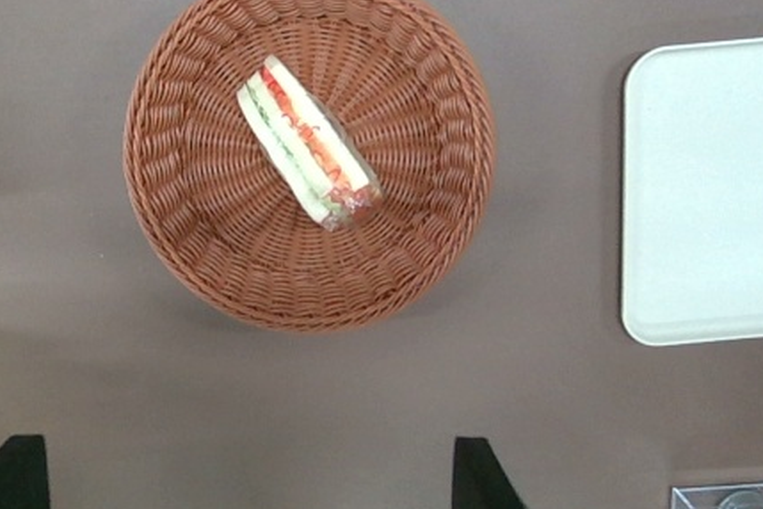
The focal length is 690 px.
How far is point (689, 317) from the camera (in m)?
0.63
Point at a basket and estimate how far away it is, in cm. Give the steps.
Position in the image: (176, 200)
Edge pixels: (179, 17), (439, 278)
Size in pixels = √((439 − 179)² + (278 − 17)²) = 368 px
Real size ≈ 29.0 cm
Depth = focal length × real size / size in pixels = 690 × 29.0 / 368 = 54.4 cm
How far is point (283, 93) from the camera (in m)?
0.53
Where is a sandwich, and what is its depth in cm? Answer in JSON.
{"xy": [308, 139], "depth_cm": 50.2}
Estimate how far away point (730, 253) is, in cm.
61.2
